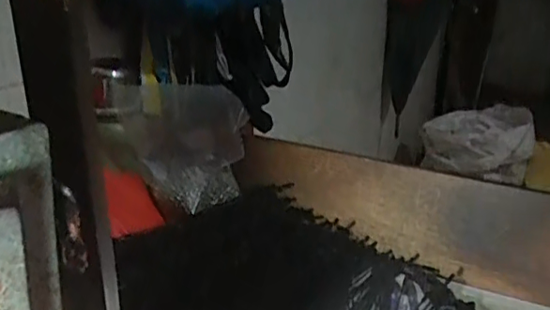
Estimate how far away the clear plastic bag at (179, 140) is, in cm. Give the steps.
Endpoints: (118, 117), (248, 117)
True size ≈ 14.3 cm
Apparent size = 248 - 118 = 130 px
Focal length ≈ 570 px
Distance = focal length · true size / apparent size = 570 · 14.3 / 130 = 62.7 cm
